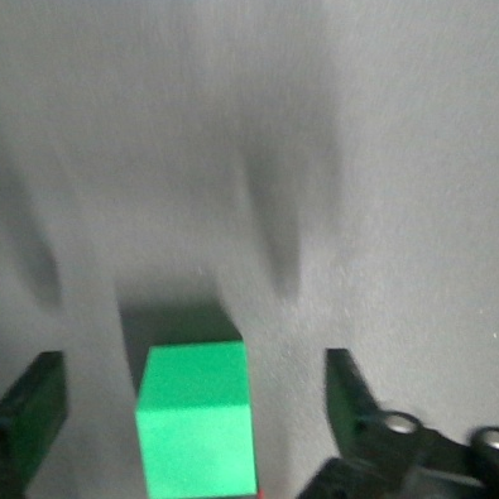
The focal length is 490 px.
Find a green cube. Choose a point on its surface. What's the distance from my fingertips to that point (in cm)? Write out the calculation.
Where the fingertips would meet: at (196, 386), depth ≈ 16.4 cm
Green cube: at (193, 417), depth ≈ 14.4 cm
Forward = object depth - fingertip depth = 14.4 - 16.4 = -2.0 cm
Right of the fingertips ≈ 0.0 cm
Down from the fingertips ≈ 0.2 cm
Total distance = sqrt(forward^2 + right^2 + down^2) = sqrt((-2.0)^2 + 0.0^2 + 0.2^2) = 2.0 cm
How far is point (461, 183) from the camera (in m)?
0.170
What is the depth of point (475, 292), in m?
0.181
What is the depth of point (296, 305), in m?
0.181
